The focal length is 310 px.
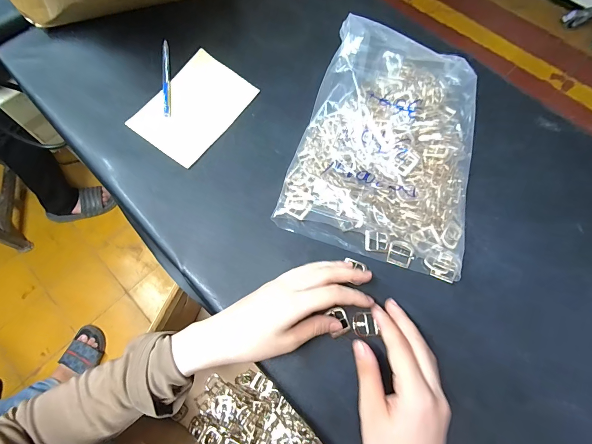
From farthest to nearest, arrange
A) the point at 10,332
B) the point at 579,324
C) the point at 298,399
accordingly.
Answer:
1. the point at 10,332
2. the point at 579,324
3. the point at 298,399

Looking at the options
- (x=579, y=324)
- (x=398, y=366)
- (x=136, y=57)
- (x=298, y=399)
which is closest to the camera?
(x=398, y=366)

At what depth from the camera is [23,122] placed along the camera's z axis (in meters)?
0.489

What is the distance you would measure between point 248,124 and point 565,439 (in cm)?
45.8

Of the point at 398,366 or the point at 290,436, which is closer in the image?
the point at 398,366

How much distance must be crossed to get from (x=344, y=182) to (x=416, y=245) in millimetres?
105

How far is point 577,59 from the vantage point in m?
1.500

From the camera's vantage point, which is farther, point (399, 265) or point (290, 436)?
point (290, 436)

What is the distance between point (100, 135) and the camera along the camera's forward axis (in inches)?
14.94

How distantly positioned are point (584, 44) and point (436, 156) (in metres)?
1.677

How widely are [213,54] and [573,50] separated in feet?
5.835

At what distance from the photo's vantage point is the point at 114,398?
26.8 cm

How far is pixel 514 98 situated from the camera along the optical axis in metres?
0.440

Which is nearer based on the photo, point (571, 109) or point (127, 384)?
point (127, 384)

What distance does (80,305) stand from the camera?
937mm

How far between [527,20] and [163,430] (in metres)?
2.091

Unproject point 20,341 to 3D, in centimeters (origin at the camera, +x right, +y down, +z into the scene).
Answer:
(-83.2, 36.1, 86.8)

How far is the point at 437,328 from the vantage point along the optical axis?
0.335 m

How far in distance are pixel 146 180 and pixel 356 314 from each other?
28.8 cm

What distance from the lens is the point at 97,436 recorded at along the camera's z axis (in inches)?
10.72

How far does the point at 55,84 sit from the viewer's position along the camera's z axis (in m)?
0.389

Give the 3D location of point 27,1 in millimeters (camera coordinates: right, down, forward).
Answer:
(-355, -292, 384)

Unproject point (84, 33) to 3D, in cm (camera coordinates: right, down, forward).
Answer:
(-30.8, -27.4, 42.8)
